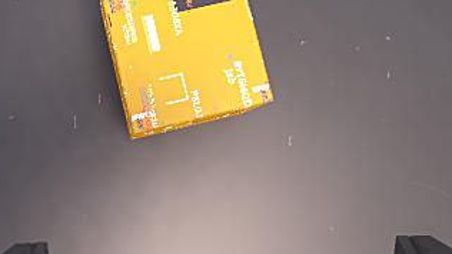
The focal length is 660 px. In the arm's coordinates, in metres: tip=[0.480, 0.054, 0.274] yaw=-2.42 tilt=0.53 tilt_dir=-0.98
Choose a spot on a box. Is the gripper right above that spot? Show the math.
Box: pixel (182, 40)
Going straight down, the gripper lands at: (151, 187)
Error right in the picture ≈ 0.013 m
Error up in the picture ≈ 0.070 m
Picture right, in the arm's axes = (cos(yaw), sin(yaw)) = (cos(-2.42), sin(-2.42)) = (-0.751, -0.661)
Picture up, in the arm's axes = (-sin(yaw), cos(yaw)) = (0.661, -0.751)
Move = error right × picture right + error up × picture up = 0.013 × (-0.751, -0.661) + 0.070 × (0.661, -0.751) = (0.037, -0.061) m
Target = tip + move = (0.480, 0.054) + (0.037, -0.061) = (0.517, -0.007) m
Length of the move = √(0.037² + (-0.061)²) = 0.071 m
Lined up (within 0.02 m)? 0.071 ≥ 0.02, so no
